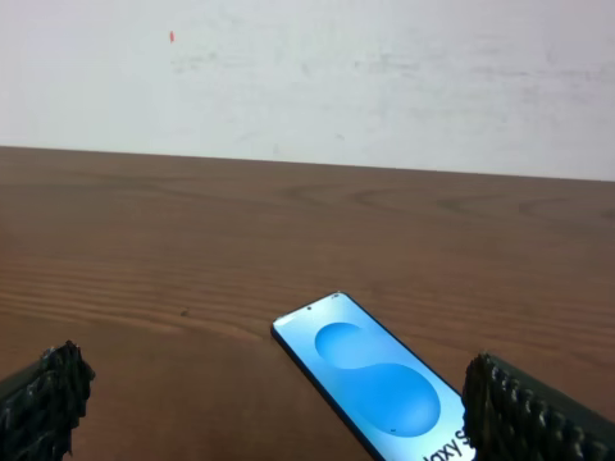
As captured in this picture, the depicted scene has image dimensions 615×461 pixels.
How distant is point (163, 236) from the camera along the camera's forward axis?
43.3 centimetres

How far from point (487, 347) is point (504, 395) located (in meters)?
0.270

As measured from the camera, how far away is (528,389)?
0.269 ft

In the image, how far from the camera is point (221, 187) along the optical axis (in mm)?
538

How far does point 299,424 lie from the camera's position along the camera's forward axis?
0.264 metres

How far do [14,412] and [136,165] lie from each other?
56.0 cm

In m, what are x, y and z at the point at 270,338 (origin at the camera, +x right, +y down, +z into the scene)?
(-0.029, 0.084, 0.323)

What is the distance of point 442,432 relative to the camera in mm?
258

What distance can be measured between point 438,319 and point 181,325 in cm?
21.2

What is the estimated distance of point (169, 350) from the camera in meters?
0.305

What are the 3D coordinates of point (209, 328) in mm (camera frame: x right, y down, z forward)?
(-79, 78, 327)

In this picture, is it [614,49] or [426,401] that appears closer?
[426,401]

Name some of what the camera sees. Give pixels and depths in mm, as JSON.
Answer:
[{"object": "white wall", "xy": [311, 64], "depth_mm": 550}]

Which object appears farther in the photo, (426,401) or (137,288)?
(137,288)

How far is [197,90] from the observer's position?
22.35 inches

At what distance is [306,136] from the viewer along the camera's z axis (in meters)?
0.600

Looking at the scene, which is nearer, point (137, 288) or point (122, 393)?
point (122, 393)

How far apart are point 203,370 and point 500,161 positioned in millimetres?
517
